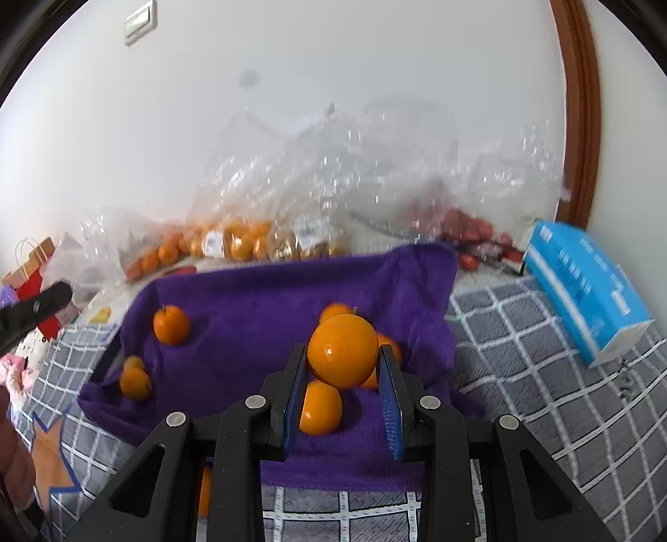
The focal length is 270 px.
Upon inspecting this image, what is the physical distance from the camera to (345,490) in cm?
12.2

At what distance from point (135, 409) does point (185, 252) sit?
0.31m

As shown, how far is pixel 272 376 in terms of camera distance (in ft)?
0.30

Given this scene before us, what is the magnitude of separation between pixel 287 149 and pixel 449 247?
0.26m

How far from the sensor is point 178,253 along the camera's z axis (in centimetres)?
42.5

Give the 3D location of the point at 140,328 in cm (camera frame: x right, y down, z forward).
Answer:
(-23.3, 6.5, 25.3)

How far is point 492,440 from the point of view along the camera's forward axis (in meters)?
0.06

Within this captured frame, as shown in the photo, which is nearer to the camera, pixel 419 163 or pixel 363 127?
pixel 363 127

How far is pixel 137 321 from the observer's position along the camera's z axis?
25.3 centimetres

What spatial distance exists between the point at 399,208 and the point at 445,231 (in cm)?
6.4

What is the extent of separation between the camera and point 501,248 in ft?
0.94

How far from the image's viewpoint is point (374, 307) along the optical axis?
242mm

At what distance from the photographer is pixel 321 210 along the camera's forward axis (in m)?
0.32

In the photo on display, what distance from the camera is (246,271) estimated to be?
29.2cm

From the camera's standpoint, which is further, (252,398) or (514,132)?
(514,132)

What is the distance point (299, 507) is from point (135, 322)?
10.58 inches

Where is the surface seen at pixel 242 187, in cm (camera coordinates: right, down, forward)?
(-13.7, -12.6, 37.2)

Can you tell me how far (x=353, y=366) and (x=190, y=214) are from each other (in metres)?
0.43

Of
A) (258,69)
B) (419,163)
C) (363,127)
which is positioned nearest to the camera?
(363,127)

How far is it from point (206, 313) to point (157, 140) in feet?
1.20

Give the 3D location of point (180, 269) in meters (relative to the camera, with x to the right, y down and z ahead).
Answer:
(-0.253, -0.005, 0.390)

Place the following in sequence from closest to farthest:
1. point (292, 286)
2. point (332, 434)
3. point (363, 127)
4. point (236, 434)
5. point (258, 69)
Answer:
1. point (236, 434)
2. point (332, 434)
3. point (363, 127)
4. point (292, 286)
5. point (258, 69)
